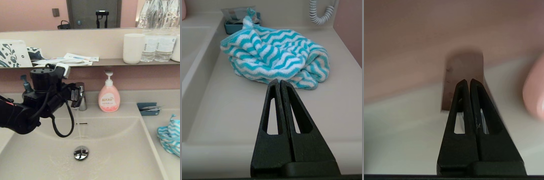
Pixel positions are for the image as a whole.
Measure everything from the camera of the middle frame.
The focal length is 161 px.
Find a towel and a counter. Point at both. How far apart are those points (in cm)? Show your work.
Towel: pixel (276, 54), depth ~ 30.9 cm
Counter: pixel (233, 112), depth ~ 32.0 cm
Gap in the image plane ~ 14.1 cm
Depth gap = 32.0 - 30.9 = 1.1 cm
Straight-line distance = sqrt(gap in the image plane**2 + depth gap**2) = sqrt(14.1**2 + 1.1**2) = 14.1 cm
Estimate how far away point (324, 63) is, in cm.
35.0
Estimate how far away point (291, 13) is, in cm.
50.3
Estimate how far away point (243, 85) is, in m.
0.37
